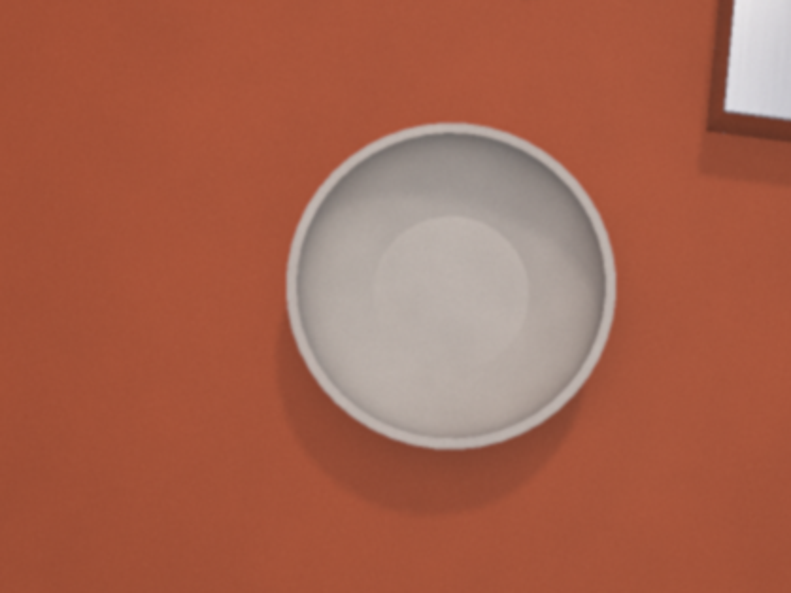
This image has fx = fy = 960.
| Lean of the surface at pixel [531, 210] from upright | 53° |
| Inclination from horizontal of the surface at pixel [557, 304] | 33° |
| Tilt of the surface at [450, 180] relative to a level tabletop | 35° |
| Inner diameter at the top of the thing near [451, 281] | 10.1 cm |
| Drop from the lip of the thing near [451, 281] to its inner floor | 2.6 cm |
